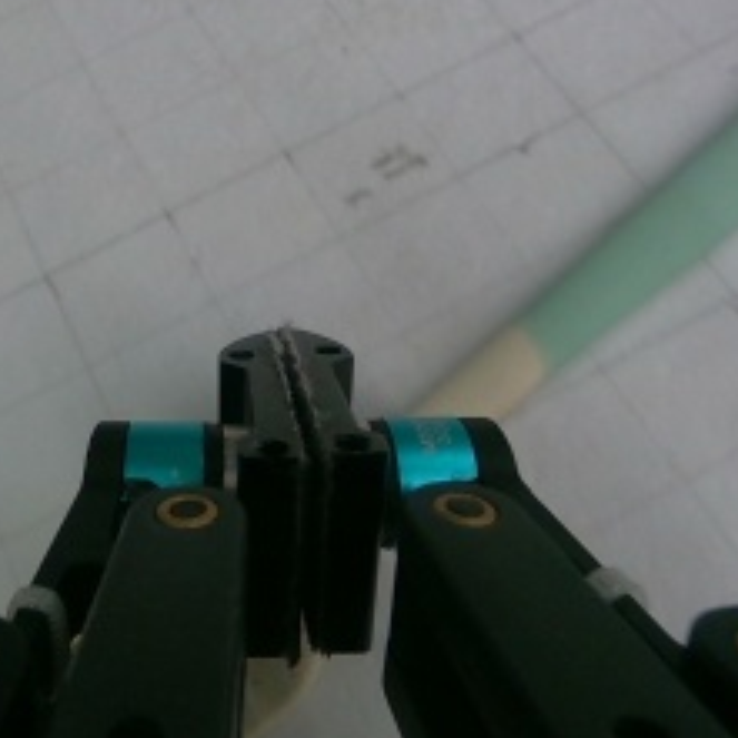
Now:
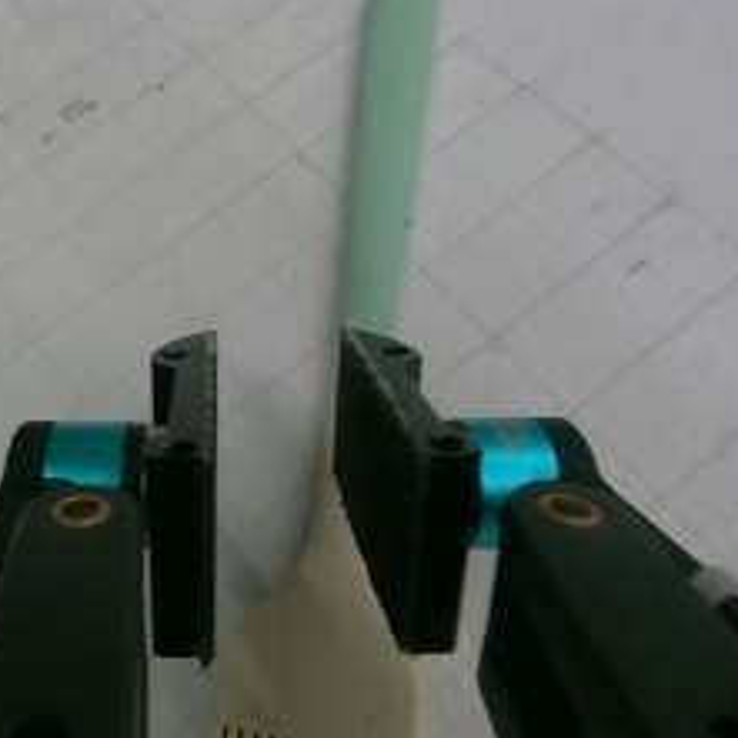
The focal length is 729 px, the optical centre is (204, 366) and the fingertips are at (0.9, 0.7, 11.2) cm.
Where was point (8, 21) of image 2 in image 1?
[298, 6]
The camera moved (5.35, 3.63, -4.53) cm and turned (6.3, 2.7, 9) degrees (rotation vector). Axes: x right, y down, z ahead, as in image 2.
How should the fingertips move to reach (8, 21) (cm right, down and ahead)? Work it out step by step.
In image 1: (298, 6)
Lens distortion: small
With the camera's turn undone = (298, 6) rotated by (-6.3, -2.7, -9) degrees = (211, 95)
Disparity in x = 211 - 8 = 203 px
Pixels from centre = 211 - 204 = 7 px
Depth = (focal length × move right - pixels from centre × move ahead) / disparity = (729 × 5.35 - 7 × (-4.53)) / 203 = (3900.15 - (-31.71)) / 203 = 3931.86 / 203 = 19.4 cm
Right of the camera = (x - centre x) × depth / focal length = (8 - 204) × 19.4 / 729 = -5.2 cm
Down from the camera = (y - centre y) × depth / focal length = (21 - 366) × 19.4 / 729 = -9.2 cm
Offset = (right, down, depth) - fingertips = (-5.2, -9.2, 19.4) - (0.9, 0.7, 11.2) = (-6.1, -9.9, 8.2) cm
Between the fingers? no
